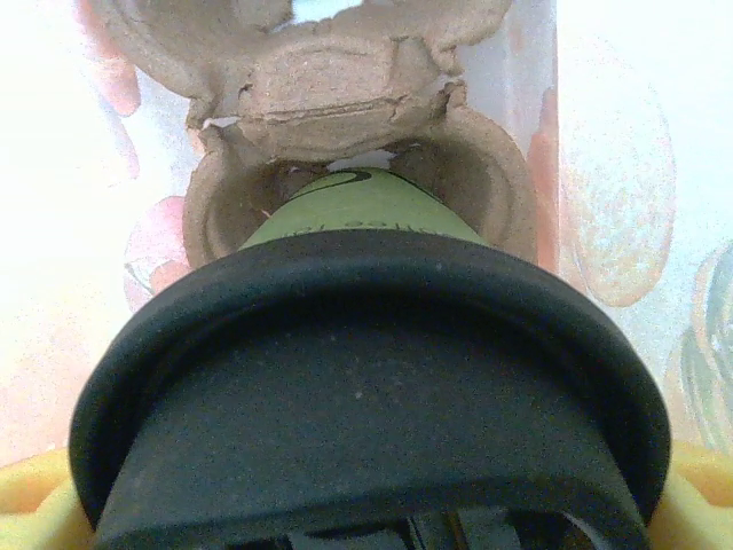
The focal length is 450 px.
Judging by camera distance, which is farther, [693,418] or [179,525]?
[693,418]

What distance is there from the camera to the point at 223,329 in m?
0.063

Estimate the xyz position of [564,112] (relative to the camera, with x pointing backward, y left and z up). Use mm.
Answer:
(-160, -73, 59)

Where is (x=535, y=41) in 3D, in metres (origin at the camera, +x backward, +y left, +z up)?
(-0.150, -0.059, 0.079)

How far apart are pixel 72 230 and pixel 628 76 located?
221 millimetres

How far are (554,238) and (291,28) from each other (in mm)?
127

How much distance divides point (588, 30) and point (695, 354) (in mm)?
158

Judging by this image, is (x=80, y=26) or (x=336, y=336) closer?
(x=336, y=336)

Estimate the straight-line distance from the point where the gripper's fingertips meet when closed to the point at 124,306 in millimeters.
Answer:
157

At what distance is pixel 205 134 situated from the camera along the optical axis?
13.6 centimetres

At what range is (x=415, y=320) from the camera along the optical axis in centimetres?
6.0

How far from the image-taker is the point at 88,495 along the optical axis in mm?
70

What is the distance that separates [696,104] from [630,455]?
0.148 meters

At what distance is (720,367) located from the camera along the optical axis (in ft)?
0.705

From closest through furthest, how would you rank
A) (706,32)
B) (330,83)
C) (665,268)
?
1. (330,83)
2. (706,32)
3. (665,268)

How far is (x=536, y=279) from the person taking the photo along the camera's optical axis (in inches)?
2.48

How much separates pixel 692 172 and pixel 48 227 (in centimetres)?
25.7

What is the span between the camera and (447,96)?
5.22 inches

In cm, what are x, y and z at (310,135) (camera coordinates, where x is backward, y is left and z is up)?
(-12.9, 1.4, 4.0)

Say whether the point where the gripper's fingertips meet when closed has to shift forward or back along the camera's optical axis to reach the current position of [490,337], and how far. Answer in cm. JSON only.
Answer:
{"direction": "back", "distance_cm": 3.1}

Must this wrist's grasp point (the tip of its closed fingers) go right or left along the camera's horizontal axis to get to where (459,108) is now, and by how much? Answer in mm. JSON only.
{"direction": "right", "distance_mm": 28}

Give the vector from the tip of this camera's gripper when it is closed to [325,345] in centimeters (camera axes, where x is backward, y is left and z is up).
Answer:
(3.6, 0.6, 2.6)

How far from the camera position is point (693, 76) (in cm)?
15.4

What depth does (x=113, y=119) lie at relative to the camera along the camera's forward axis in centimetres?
16.4

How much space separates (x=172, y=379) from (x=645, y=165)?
18.0 cm

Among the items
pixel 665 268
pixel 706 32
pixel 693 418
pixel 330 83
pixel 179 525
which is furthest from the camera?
pixel 693 418

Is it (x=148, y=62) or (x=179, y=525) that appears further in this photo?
(x=148, y=62)
